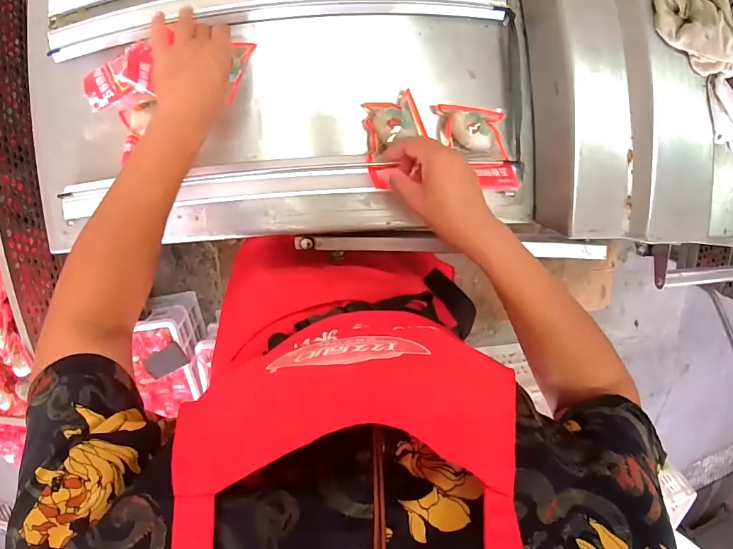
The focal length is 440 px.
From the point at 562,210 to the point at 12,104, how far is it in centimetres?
90.9

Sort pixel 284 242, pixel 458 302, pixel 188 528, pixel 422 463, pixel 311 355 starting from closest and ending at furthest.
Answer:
pixel 188 528
pixel 422 463
pixel 311 355
pixel 458 302
pixel 284 242

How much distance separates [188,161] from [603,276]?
6.553ft

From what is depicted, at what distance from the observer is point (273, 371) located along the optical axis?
0.285 meters

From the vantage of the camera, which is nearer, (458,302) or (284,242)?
(458,302)

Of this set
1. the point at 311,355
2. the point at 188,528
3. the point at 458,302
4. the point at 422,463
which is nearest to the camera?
the point at 188,528

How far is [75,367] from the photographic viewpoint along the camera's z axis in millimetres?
262

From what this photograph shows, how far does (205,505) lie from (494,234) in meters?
0.334

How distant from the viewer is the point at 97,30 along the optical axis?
434 millimetres

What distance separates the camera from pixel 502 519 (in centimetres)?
19.8

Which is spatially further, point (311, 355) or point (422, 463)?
point (311, 355)

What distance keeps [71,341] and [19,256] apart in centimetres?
48.9

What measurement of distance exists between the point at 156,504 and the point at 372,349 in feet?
0.561

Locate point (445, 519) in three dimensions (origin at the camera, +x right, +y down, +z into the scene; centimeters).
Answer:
(4.8, 13.0, 20.5)

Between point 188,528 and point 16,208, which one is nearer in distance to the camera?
point 188,528

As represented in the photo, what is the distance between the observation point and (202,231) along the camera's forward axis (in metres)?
0.567

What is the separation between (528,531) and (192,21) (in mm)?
535

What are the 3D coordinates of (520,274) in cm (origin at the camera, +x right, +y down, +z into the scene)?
(14.8, 0.0, 39.7)

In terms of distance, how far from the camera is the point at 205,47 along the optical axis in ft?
1.257

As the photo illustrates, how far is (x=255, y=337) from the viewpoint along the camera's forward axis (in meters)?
0.454

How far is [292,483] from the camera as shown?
0.220m

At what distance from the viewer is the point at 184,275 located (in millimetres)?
1412

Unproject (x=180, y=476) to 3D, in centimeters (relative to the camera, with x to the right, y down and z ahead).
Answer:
(-10.2, 11.8, 21.5)
